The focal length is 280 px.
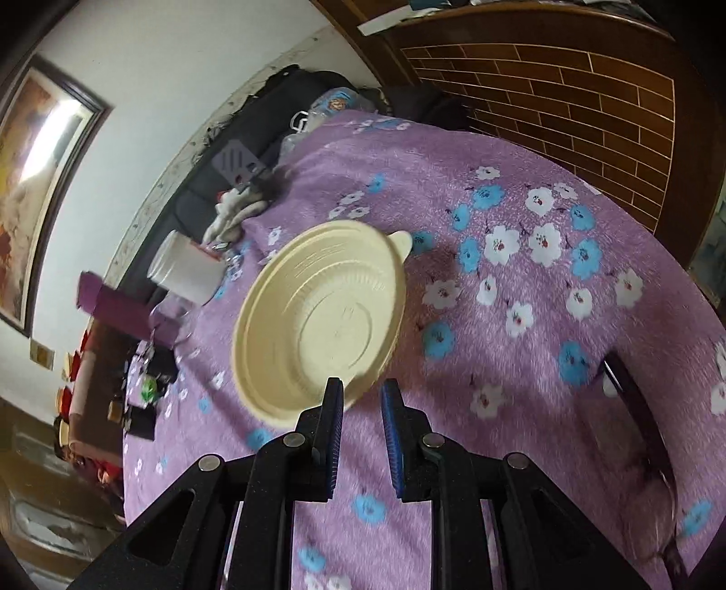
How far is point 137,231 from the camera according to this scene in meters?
1.240

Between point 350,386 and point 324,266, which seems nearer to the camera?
point 350,386

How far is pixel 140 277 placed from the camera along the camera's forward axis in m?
1.213

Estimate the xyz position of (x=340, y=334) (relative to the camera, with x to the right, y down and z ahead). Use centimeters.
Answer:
(-1.3, 1.5, 19.9)

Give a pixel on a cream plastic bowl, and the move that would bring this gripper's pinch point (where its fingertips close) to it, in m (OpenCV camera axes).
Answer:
[318, 318], offset (-0.033, -0.032, 0.088)

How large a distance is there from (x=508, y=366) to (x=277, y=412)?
5.71 inches

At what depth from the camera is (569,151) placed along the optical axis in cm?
52.1

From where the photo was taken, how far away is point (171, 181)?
46.59 inches

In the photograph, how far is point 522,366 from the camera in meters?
0.127

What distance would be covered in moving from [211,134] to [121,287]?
1045mm

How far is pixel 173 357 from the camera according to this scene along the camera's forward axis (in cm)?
37.1

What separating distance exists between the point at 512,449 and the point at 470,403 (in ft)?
0.118

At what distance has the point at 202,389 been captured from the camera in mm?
283

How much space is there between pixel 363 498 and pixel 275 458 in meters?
0.114

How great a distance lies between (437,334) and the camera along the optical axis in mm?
166

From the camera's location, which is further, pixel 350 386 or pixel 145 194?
pixel 145 194

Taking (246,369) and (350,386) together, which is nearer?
(350,386)

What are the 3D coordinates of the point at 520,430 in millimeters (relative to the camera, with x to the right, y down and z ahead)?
(83, 60, 116)
